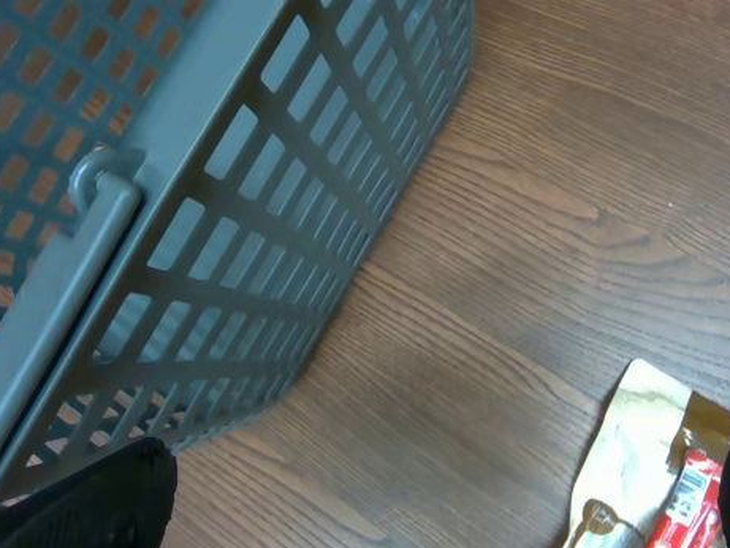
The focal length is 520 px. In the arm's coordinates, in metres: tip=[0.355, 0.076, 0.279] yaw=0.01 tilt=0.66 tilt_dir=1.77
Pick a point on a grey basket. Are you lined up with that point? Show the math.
Grey basket: at (186, 350)
Going straight down, the gripper lands at: (491, 408)
Offset right in the image ≈ -0.119 m
Offset up in the image ≈ 0.028 m
Image right, in the arm's axes = (cos(yaw), sin(yaw)) = (cos(0.01), sin(0.01)) = (1.000, 0.010)
Image up, in the arm's axes = (-sin(yaw), cos(yaw)) = (-0.010, 1.000)
Move = offset right * image right + offset up * image up = -0.119 * (1.000, 0.010) + 0.028 * (-0.010, 1.000) = (-0.119, 0.027) m
New position = tip + move = (0.355, 0.076) + (-0.119, 0.027) = (0.236, 0.103) m
Length of the move = sqrt((-0.119)^2 + 0.027^2) = 0.122 m
Lined up (within 0.02 m)? 0.122 >= 0.02, so no
